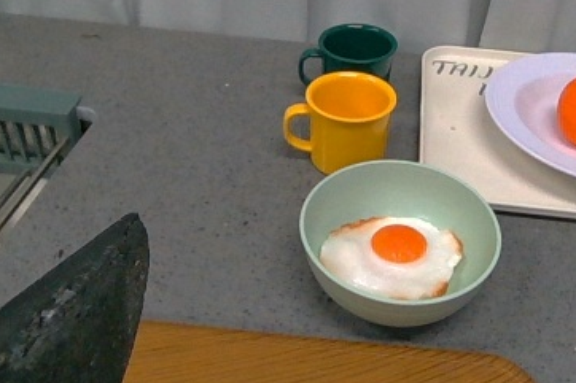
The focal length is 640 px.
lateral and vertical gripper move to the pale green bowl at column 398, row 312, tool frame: Right 2.0 centimetres, then down 22.0 centimetres.
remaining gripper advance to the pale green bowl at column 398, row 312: 19.2 centimetres.
